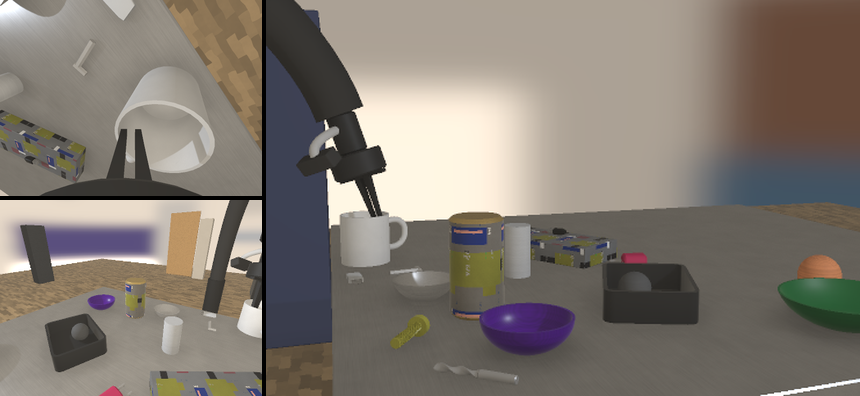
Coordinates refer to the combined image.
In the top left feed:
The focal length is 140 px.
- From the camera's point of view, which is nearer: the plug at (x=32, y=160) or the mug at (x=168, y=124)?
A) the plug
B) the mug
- B
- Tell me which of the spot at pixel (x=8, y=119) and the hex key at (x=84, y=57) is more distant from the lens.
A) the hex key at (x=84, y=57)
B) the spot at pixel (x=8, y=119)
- B
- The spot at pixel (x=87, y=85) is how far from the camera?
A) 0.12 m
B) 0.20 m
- B
